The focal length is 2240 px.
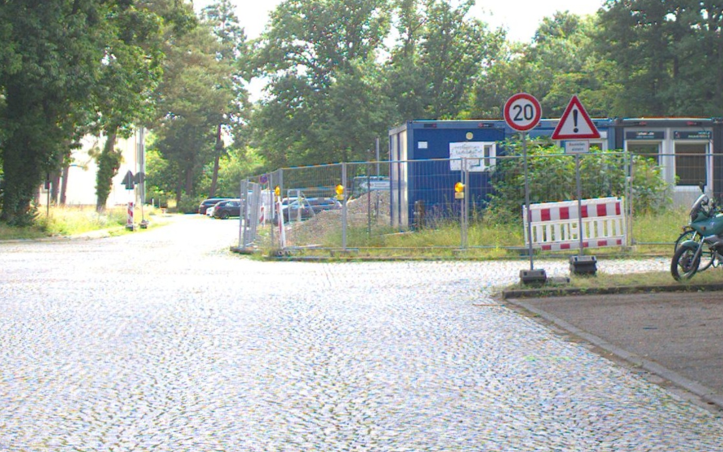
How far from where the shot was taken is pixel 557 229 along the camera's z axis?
4502cm

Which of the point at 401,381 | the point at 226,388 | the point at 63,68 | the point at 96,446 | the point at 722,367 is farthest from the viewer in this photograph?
the point at 63,68

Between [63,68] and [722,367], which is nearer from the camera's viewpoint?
[722,367]

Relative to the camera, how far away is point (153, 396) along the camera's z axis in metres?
16.7

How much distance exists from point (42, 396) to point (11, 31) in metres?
64.5

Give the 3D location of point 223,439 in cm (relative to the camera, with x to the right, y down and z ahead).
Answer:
(-85, 131, 1381)

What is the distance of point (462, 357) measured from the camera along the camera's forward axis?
70.9 ft

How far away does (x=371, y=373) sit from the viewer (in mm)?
19338

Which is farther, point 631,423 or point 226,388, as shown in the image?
point 226,388

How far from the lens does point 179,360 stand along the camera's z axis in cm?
2042

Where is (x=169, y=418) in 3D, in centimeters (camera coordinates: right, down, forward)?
(-131, 130, 1528)

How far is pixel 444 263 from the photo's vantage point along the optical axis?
4476 centimetres

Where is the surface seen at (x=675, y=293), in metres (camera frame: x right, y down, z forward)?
(4.73, 1.00, 33.68)

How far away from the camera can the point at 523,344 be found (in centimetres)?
2384

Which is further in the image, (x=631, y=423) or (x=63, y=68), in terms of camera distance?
(x=63, y=68)

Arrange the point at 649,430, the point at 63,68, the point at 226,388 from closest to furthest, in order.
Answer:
the point at 649,430 < the point at 226,388 < the point at 63,68

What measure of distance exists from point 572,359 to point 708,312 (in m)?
7.28

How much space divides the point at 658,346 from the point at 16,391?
27.8ft

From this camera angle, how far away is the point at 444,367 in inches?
799

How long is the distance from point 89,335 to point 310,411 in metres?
8.30

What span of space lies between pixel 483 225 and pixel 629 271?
9.29 m

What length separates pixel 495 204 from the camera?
52099 mm

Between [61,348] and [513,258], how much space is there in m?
24.0
